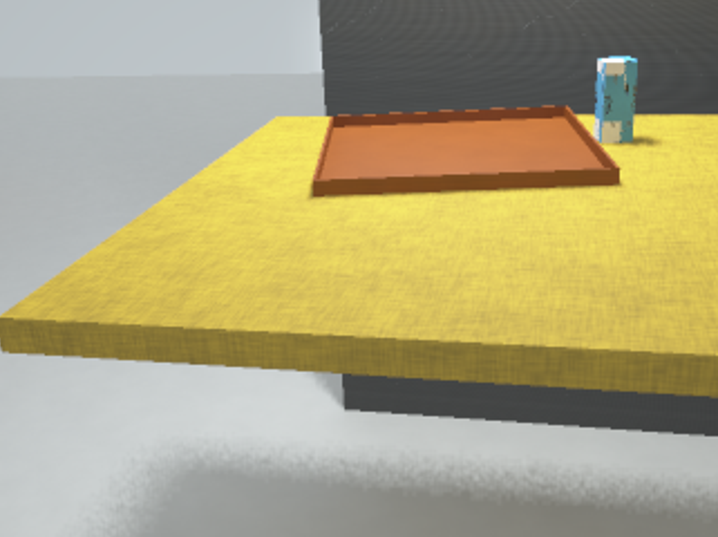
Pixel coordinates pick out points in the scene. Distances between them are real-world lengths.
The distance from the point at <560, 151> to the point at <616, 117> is 8.4 cm.
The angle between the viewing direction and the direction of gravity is 69°.
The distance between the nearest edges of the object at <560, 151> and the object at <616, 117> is 1.4 cm.
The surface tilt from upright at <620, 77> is 0°.
